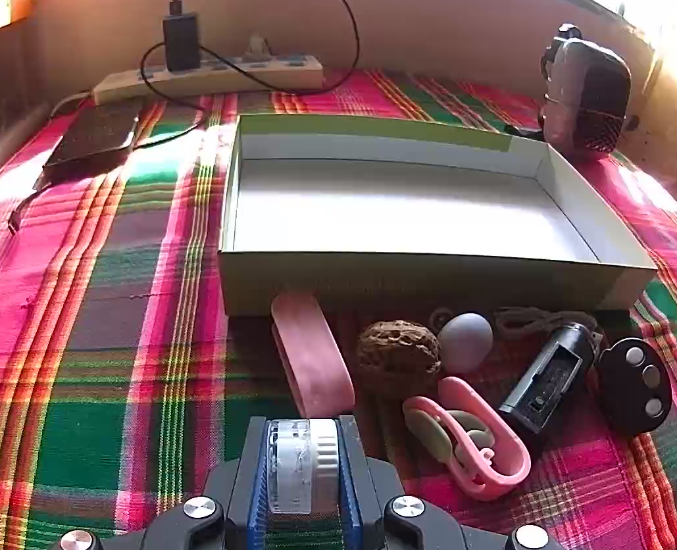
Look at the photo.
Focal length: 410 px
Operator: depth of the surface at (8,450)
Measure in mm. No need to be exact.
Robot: 107 millimeters
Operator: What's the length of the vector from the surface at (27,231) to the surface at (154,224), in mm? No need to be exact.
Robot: 93 millimeters
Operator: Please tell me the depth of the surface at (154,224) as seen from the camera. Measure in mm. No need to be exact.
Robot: 215 millimeters
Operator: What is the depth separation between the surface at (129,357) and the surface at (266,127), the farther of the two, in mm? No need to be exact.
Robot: 106 millimeters
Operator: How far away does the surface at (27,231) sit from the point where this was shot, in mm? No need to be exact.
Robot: 204 millimeters
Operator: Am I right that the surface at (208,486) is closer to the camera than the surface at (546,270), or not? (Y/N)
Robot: Y
